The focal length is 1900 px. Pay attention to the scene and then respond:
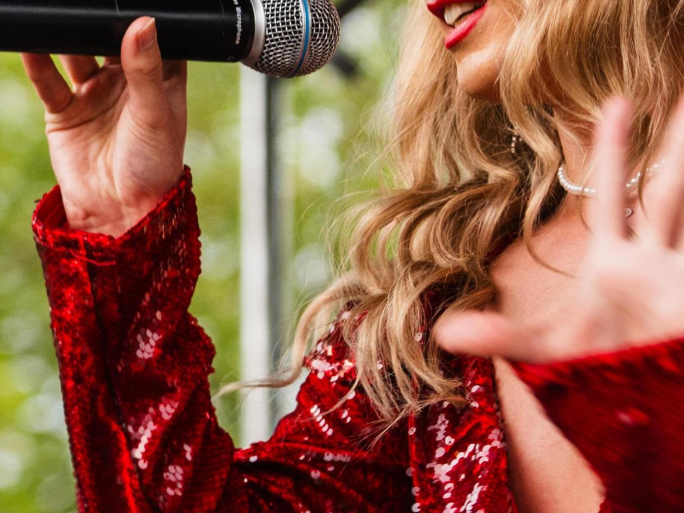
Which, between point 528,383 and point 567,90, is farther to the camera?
point 567,90

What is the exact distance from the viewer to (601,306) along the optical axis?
0.86 metres

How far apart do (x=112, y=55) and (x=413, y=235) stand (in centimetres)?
30

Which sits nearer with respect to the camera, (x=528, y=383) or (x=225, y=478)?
(x=528, y=383)

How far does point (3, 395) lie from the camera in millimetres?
13351

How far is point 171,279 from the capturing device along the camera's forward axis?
1.32 meters

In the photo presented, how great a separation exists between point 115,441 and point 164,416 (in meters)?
0.04

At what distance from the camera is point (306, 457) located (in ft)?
4.61

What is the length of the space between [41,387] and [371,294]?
12.8m

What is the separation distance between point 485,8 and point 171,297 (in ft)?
0.97

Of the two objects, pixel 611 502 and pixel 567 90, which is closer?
pixel 611 502

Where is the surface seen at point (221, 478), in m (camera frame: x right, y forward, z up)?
(-0.08, 1.32, -0.15)

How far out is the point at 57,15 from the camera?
129 centimetres

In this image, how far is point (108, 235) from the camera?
4.29 feet

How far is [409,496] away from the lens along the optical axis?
4.69 feet

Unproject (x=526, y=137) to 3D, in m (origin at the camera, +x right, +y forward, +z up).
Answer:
(0.14, 1.40, 0.09)

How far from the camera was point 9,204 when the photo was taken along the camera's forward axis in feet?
47.4

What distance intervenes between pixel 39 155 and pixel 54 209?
12929mm

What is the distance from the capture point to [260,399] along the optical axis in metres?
3.47

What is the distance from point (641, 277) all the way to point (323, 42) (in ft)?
2.08

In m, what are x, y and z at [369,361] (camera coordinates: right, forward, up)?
(0.02, 1.40, -0.08)
